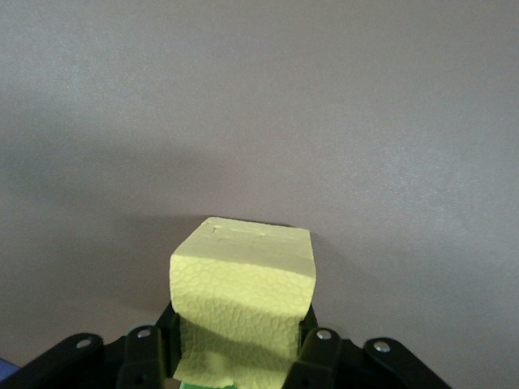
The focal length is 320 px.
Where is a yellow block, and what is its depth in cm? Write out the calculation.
Pixel: (242, 275)
Endpoints: (171, 296), (305, 314)
Span in pixels = √((305 - 171)² + (314 - 296)²) = 135 px
Physical span ≈ 5.5 cm
Depth = focal length · physical span / span in pixels = 320 · 5.5 / 135 = 13.0 cm
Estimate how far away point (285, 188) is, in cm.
19.0
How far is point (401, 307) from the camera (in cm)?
20.0
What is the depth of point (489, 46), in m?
0.185
